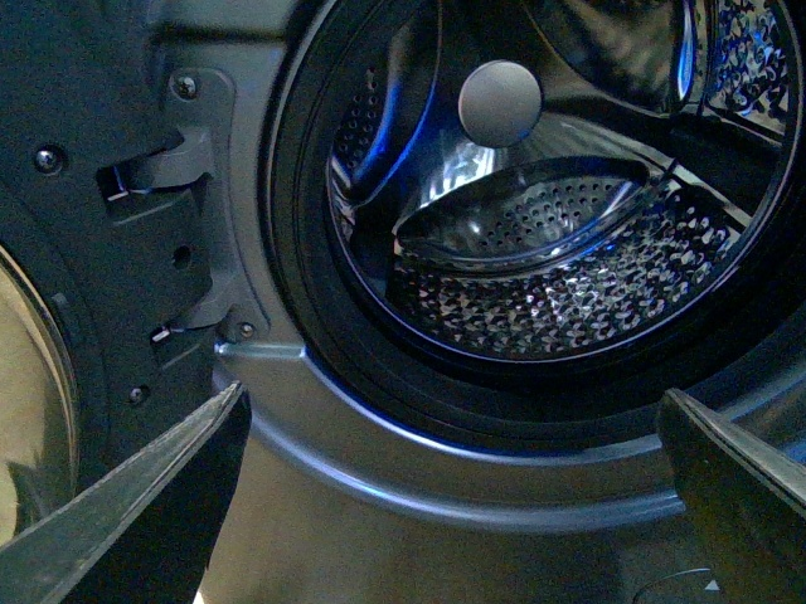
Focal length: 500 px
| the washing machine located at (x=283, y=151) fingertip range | 21.1cm. |
